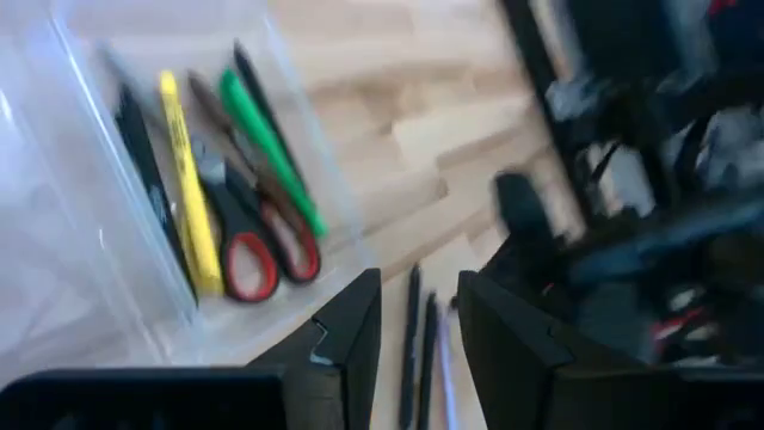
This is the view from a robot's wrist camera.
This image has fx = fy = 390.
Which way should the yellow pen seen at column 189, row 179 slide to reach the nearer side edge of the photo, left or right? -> left
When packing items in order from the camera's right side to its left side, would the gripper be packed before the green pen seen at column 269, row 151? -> yes
